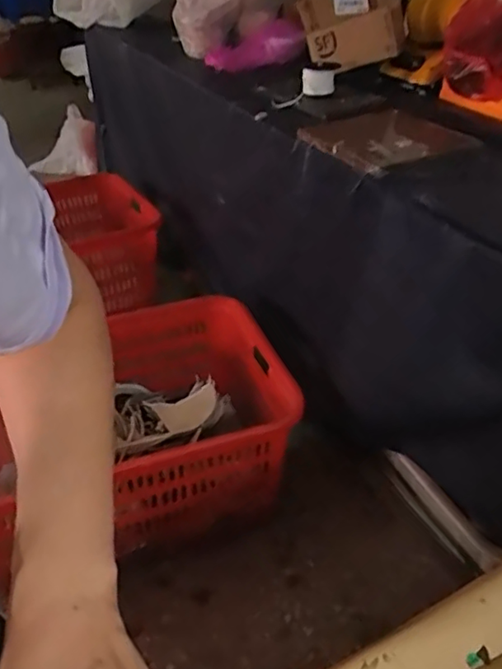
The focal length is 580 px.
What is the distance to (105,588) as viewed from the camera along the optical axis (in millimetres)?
303

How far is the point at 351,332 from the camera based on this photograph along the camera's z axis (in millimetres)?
1088

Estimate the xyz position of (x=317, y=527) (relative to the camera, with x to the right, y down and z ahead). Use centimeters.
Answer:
(14.8, 42.8, 127.0)

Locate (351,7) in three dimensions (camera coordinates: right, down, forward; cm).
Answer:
(22.1, -71.4, 128.7)

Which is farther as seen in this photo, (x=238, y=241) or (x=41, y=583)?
(x=238, y=241)

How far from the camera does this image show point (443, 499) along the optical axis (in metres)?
1.127

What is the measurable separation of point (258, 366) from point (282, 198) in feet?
1.490

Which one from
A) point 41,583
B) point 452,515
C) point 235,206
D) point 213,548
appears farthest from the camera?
point 235,206

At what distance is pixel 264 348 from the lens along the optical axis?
1.296 metres

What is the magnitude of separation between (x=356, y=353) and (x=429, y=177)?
33.7cm

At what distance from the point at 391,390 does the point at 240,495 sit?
36.5cm

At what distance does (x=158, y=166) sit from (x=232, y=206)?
15.98 inches

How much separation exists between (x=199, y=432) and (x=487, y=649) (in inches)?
41.34

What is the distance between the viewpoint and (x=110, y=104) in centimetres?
207.2

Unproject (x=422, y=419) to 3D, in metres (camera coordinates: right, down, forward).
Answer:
(0.311, 0.155, 1.036)

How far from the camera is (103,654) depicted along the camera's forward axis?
0.278 m

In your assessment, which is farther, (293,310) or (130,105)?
(130,105)

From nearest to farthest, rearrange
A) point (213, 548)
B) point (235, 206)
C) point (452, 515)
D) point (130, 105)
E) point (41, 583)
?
point (41, 583) < point (452, 515) < point (213, 548) < point (235, 206) < point (130, 105)

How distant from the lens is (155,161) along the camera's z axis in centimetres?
195.4

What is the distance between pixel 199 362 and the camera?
144.8cm

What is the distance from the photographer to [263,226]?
1592mm

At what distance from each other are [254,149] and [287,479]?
0.875 meters

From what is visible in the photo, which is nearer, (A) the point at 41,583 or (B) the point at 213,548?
(A) the point at 41,583
